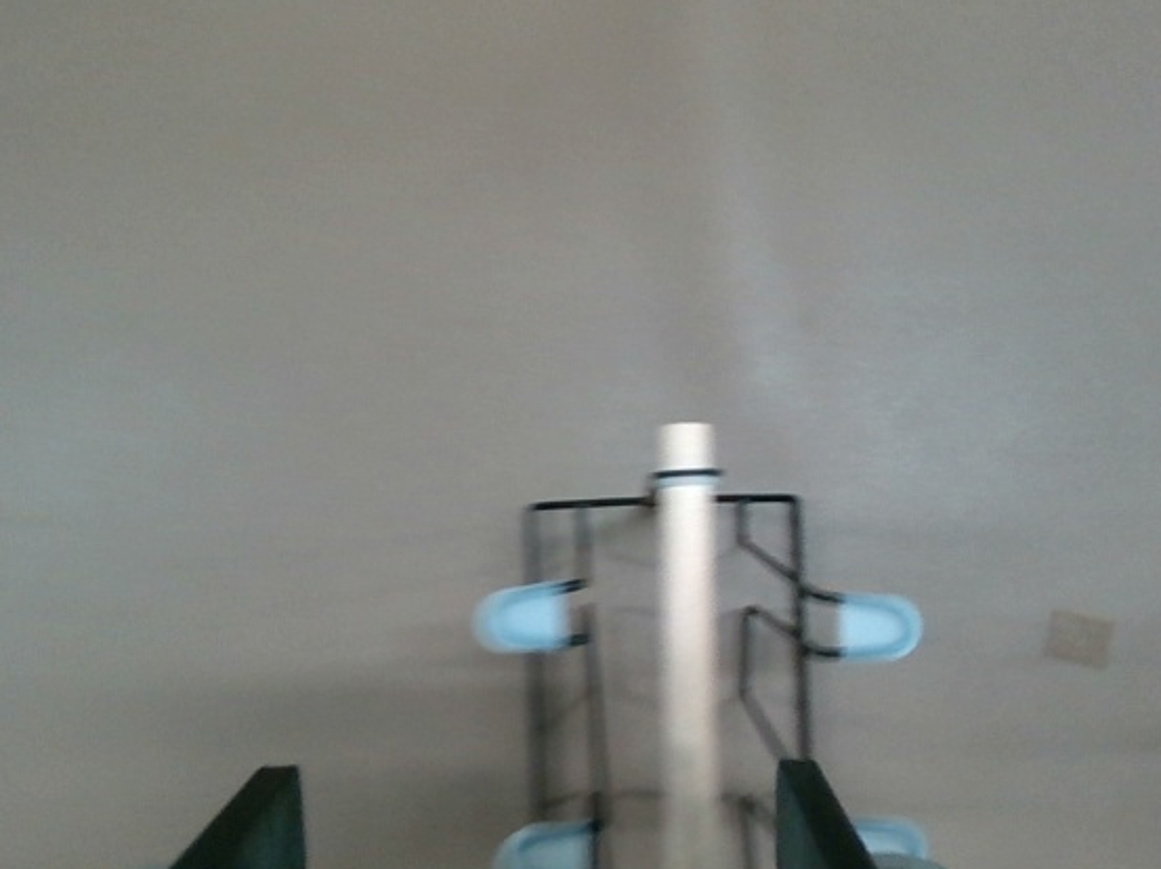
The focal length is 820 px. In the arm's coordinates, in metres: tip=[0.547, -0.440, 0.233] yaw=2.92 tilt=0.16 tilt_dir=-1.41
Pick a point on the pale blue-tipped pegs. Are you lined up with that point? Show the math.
Pale blue-tipped pegs: at (528, 618)
Going straight down, the gripper lands at: (604, 629)
Error right in the picture: about -0.019 m
Error up in the picture: about 0.019 m
Picture right, in the arm's axes = (cos(yaw), sin(yaw)) = (cos(2.92), sin(2.92)) = (-0.976, 0.220)
Picture up, in the arm's axes = (-sin(yaw), cos(yaw)) = (-0.220, -0.976)
Move = error right * picture right + error up * picture up = -0.019 * (-0.976, 0.220) + 0.019 * (-0.220, -0.976) = (0.014, -0.023) m
Target = tip + move = (0.547, -0.440) + (0.014, -0.023) = (0.561, -0.463) m
Length of the move = sqrt(0.014^2 + (-0.023)^2) = 0.027 m
Lined up (within 0.02 m)? 0.027 >= 0.02, so no
